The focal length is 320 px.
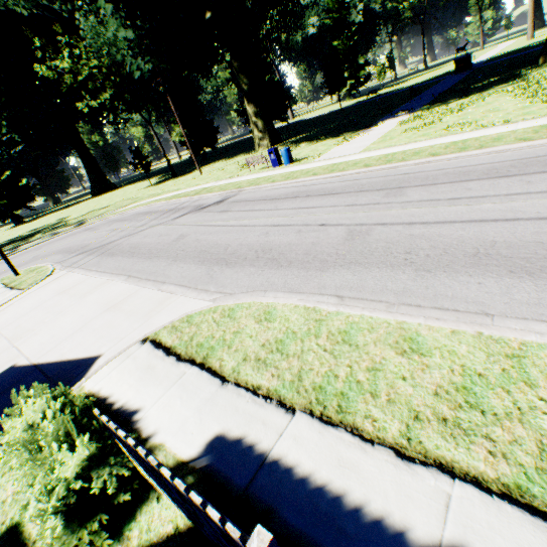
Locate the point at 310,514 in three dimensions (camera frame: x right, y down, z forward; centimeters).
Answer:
(35, 223, 316)

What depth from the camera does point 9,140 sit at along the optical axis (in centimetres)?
4794

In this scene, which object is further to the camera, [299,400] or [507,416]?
[299,400]

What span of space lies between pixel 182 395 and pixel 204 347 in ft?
3.48

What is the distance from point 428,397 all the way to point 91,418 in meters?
4.65

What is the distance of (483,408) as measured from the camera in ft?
11.3

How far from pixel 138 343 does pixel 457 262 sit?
6509mm

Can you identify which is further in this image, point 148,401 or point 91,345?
point 91,345

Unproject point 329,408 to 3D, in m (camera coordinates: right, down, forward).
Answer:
(0.69, 1.63, 4.05)

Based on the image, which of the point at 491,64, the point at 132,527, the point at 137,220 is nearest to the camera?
the point at 132,527

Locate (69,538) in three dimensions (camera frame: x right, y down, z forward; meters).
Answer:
(-2.22, 2.85, 3.67)

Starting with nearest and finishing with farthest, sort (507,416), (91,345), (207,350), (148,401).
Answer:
(507,416) → (148,401) → (207,350) → (91,345)

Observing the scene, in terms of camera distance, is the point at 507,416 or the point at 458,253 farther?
the point at 458,253

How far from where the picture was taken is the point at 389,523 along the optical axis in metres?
2.91

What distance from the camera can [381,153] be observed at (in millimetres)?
14759

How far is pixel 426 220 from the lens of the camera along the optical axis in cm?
773

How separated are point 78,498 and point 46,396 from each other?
1918 millimetres

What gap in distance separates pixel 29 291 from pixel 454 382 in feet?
51.6

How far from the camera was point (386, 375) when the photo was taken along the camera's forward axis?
4192mm

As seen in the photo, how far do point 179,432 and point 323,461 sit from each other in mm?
2042

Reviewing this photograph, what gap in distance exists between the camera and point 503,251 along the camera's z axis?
5753mm

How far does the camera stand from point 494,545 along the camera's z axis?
2585mm

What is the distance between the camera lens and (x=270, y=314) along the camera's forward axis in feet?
20.4
